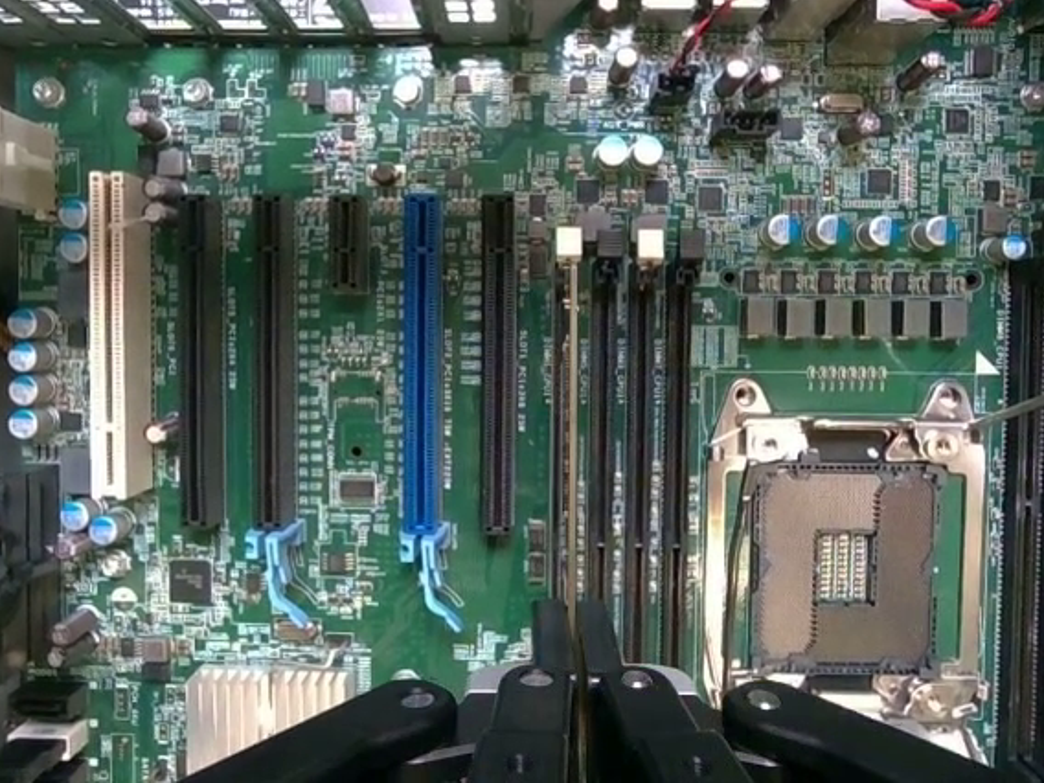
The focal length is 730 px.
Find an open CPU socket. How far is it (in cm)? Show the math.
Location: (844, 543)
Endpoints: (705, 552), (983, 555)
Size in pixels = sqrt((983 - 705)**2 + (555 - 552)**2) = 278 px
Physical size ~ 7.7 cm
Distance from the camera = focal length * physical size / size in pixels = 730 * 7.7 / 278 = 20.2 cm
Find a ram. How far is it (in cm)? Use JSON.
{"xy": [568, 451], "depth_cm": 19.7}
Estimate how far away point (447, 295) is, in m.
0.201
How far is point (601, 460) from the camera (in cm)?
19.9
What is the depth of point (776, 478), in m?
0.199
